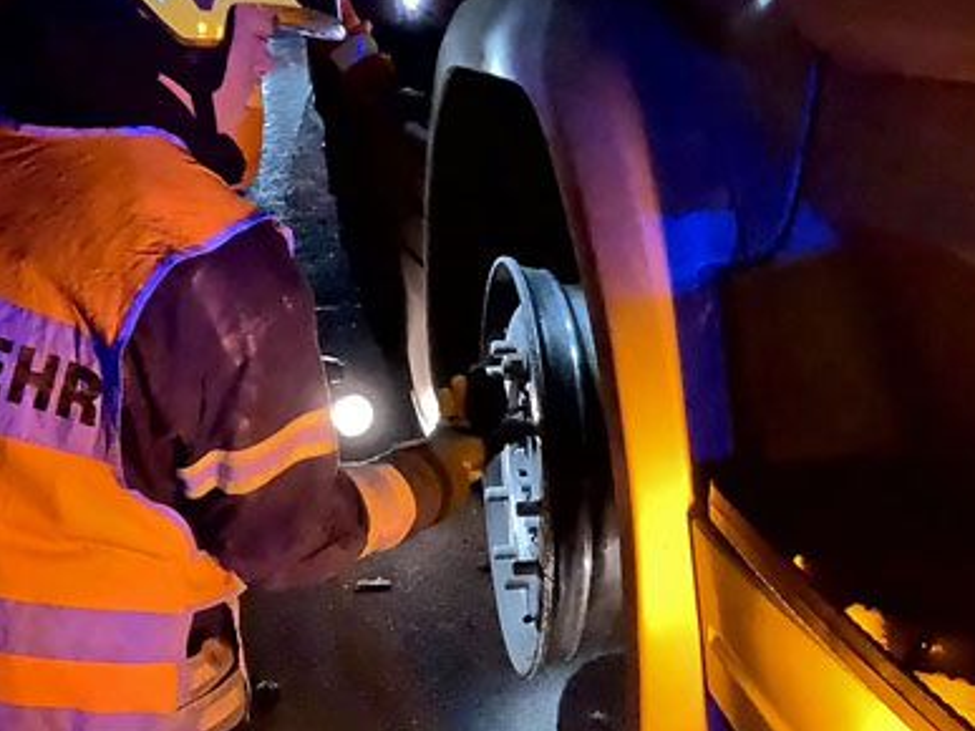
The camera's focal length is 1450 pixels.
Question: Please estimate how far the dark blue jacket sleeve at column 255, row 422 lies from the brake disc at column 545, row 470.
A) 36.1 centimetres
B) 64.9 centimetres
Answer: A)

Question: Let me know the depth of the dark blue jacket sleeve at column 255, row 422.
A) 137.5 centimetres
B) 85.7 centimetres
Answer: A)

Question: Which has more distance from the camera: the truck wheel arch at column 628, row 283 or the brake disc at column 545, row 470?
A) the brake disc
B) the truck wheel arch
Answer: A)

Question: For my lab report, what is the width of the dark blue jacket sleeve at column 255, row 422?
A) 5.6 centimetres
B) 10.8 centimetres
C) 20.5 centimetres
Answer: C)

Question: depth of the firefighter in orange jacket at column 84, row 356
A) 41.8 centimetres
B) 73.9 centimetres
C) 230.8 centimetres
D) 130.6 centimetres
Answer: D)

